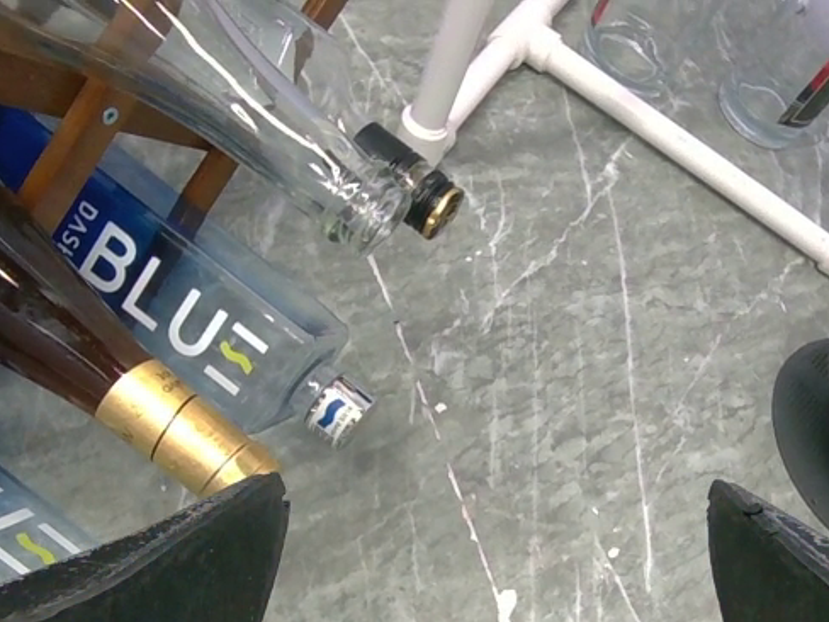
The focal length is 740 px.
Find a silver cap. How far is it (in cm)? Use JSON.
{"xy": [344, 403], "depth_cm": 34.7}
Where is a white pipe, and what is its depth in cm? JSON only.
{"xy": [439, 77], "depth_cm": 45.7}
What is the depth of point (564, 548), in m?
0.454
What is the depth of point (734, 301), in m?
0.606
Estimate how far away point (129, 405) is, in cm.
25.6
